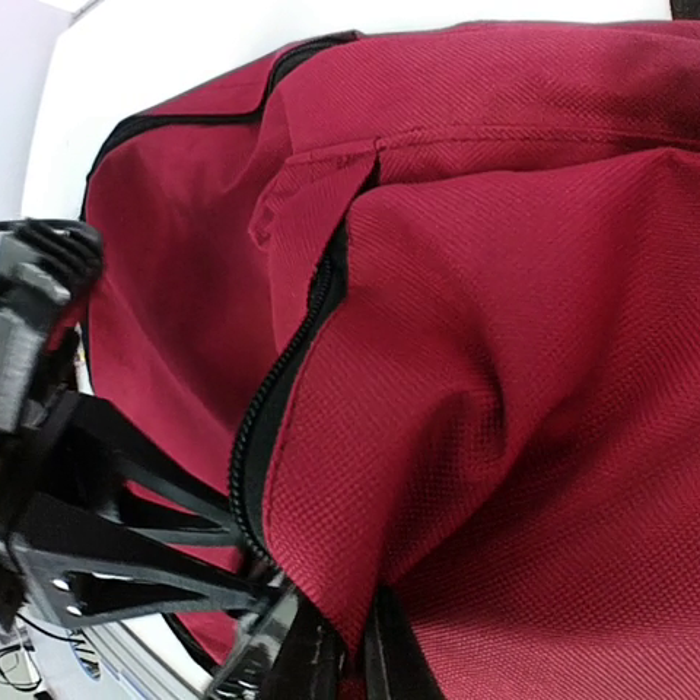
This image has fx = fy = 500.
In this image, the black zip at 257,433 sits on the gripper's left.
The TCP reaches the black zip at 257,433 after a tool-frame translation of 21 mm to the left, 32 mm up and 15 mm forward.
